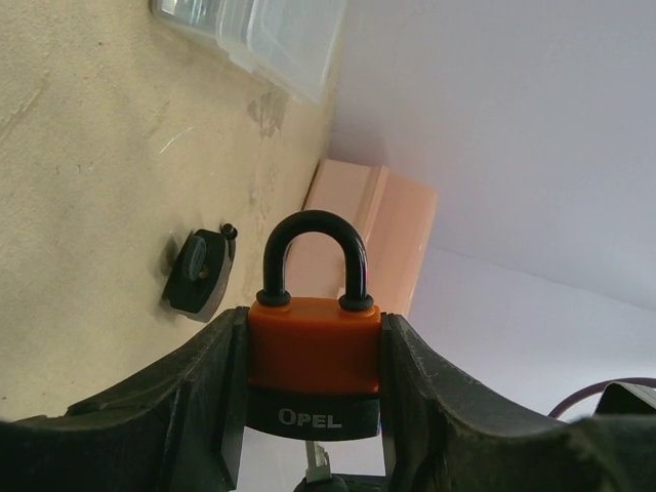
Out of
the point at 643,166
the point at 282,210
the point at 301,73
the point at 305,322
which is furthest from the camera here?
the point at 643,166

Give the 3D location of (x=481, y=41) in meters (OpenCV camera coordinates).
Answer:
(0.209, -0.279, 0.594)

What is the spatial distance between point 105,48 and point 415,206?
60.7 centimetres

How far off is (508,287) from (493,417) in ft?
3.28

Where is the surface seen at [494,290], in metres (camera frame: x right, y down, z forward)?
(0.375, 0.100, 0.978)

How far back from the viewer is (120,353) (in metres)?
0.25

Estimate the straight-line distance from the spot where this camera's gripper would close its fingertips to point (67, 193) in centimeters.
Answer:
10.9

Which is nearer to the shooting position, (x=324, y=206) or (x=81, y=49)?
(x=81, y=49)

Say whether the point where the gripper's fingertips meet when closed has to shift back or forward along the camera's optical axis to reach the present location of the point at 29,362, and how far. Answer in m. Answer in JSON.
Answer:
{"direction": "forward", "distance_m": 0.029}

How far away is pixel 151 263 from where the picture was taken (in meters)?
0.26

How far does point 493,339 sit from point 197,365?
926 mm

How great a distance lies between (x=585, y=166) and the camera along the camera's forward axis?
710 mm

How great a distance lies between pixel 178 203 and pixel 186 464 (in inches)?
8.38

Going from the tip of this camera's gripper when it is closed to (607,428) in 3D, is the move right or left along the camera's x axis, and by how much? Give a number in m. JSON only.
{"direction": "right", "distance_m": 0.025}

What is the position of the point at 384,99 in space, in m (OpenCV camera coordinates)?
(0.093, -0.239, 0.720)

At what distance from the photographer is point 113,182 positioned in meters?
0.20

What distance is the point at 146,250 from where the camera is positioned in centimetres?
24.6

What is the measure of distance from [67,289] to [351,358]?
0.13 metres

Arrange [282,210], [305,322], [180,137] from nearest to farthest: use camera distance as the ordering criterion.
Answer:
[305,322] → [180,137] → [282,210]

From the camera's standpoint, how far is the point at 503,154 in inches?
29.10

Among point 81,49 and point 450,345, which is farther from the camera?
point 450,345

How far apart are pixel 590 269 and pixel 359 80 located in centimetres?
64.1

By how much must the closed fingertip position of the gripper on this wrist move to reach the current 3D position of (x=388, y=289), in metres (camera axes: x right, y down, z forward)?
(0.100, 0.043, 0.542)

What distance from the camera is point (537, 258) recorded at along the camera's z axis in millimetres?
945

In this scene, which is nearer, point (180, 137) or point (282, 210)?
point (180, 137)

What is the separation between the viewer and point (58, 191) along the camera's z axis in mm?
165

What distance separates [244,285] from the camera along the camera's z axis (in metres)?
0.50
